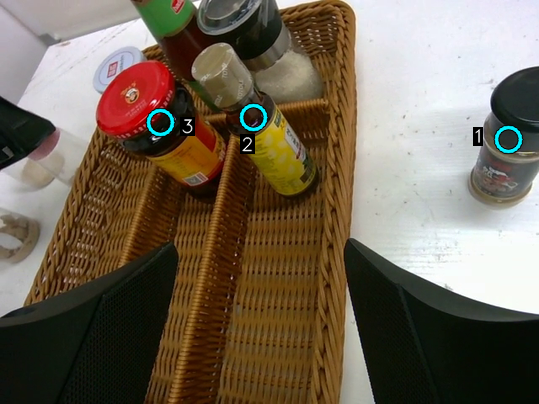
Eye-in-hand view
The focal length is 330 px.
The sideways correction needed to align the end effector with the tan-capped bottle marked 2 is 6 millimetres left.
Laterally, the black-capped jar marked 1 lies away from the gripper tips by 137 millimetres right.
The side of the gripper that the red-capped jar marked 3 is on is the left.
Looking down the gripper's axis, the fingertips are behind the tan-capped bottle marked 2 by 102 millimetres.
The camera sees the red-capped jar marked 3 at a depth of 232 millimetres.
